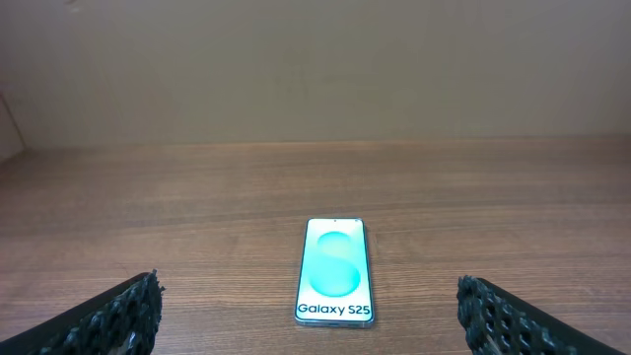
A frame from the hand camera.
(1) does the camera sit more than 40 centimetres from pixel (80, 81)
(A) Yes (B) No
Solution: (A)
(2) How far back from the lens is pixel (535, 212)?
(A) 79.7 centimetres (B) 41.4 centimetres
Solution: (B)
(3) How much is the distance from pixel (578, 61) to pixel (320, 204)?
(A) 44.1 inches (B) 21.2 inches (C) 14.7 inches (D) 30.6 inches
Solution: (B)
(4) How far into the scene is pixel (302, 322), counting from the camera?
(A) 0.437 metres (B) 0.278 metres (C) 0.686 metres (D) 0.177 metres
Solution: (B)
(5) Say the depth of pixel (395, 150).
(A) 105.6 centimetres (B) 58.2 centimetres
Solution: (B)
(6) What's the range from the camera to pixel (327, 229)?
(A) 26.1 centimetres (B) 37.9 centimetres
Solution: (B)
